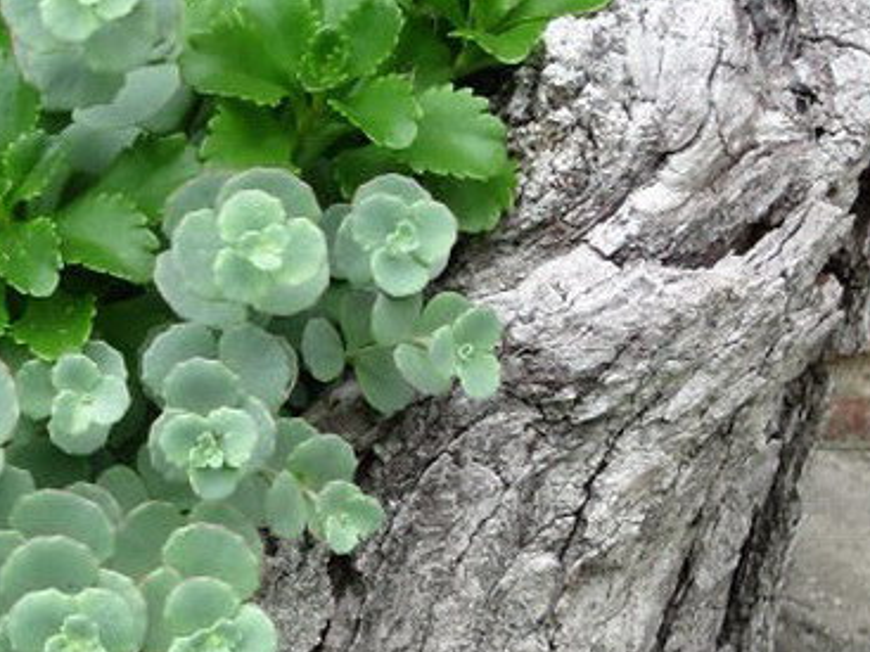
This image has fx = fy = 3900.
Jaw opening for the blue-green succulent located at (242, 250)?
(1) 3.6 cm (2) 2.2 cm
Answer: 1
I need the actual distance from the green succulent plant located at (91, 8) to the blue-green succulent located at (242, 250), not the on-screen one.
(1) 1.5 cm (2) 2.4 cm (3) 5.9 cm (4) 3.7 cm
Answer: 3
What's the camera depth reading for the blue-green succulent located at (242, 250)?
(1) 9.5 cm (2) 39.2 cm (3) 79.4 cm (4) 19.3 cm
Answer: 3
